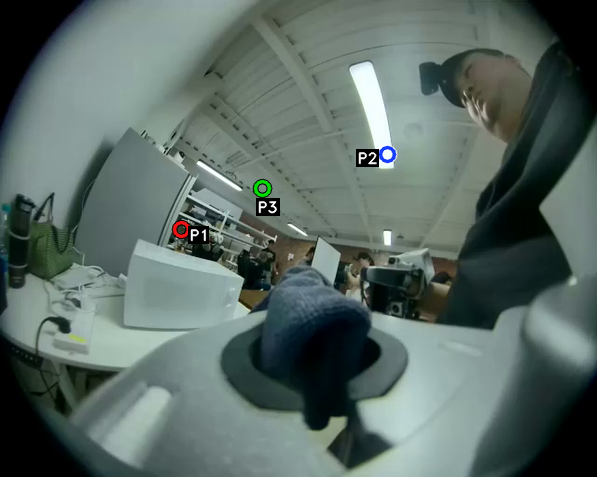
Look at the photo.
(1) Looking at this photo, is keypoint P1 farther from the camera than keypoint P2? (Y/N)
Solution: Y.
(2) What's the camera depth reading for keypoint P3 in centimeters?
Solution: 346
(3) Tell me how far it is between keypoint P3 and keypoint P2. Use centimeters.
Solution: 302
